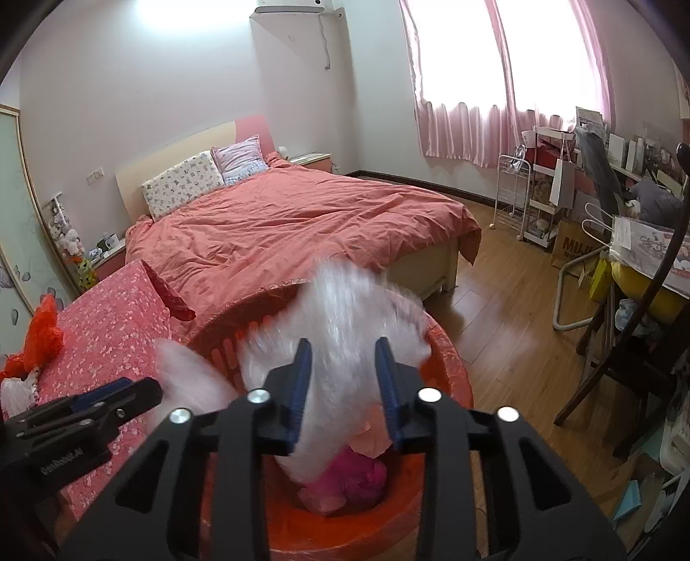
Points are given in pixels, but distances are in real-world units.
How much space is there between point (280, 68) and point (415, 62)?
1.353 meters

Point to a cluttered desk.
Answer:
[627,172]

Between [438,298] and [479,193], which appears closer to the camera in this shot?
[438,298]

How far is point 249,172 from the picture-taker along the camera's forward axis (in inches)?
80.62

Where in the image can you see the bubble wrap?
[345,328]

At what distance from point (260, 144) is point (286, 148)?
1.184 ft

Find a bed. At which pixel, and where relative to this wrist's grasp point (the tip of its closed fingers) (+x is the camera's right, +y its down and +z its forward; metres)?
(293,224), offset (-0.210, -0.276, 0.937)

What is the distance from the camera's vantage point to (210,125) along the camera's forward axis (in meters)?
1.920

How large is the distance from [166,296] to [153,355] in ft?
0.973

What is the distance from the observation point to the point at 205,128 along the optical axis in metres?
1.909

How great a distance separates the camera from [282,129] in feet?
7.840

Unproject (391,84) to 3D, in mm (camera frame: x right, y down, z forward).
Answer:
(486, -2027, 2135)

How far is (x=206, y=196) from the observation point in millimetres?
1838

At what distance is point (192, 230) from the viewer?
1.321 meters

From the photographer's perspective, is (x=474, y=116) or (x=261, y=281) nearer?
(x=261, y=281)

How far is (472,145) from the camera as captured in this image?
6.058 feet

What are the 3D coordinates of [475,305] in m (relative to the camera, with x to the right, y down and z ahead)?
(0.648, 0.114, 1.191)

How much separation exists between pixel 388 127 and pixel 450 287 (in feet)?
6.860

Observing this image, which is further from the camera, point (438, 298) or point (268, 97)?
point (268, 97)

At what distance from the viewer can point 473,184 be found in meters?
2.099
